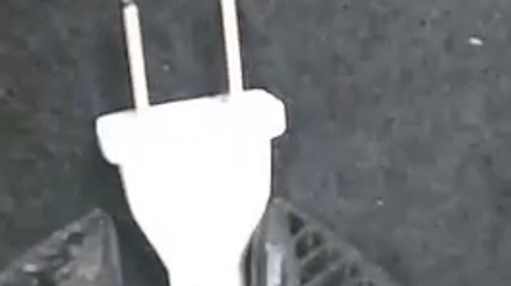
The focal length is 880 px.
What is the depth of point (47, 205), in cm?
12.3
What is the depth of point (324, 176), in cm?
12.5
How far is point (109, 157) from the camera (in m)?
0.119
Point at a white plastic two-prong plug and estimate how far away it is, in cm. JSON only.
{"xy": [192, 157], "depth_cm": 11.3}
